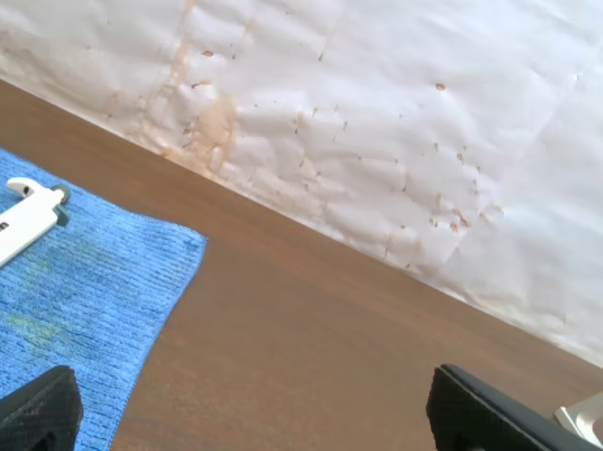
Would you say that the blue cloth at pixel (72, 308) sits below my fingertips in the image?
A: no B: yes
A

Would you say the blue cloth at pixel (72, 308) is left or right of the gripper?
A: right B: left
B

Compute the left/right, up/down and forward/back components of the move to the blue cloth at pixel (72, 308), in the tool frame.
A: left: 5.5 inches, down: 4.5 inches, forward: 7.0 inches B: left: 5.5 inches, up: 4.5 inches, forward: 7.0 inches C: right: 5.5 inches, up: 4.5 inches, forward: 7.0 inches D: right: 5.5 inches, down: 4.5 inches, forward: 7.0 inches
A

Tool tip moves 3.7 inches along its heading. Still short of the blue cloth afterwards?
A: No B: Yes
B

